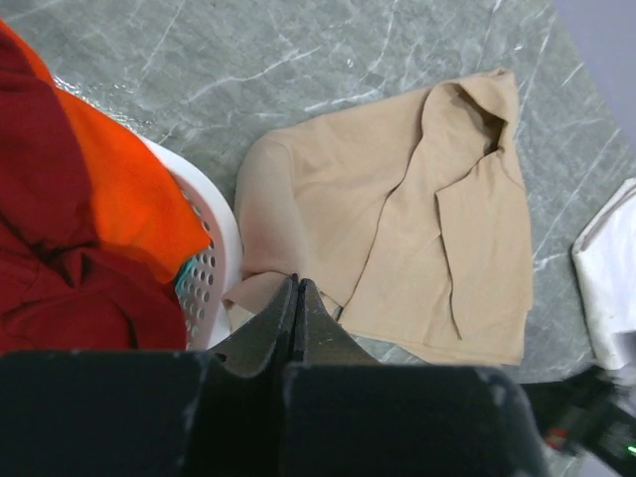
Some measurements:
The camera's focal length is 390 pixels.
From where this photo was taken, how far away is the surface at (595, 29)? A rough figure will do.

Around 0.51 metres.

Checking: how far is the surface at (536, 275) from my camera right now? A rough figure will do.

Its depth is about 0.55 metres.

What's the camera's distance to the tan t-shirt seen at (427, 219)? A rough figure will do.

I'd say 0.43 metres.

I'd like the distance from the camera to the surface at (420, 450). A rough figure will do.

About 0.03 metres from the camera.

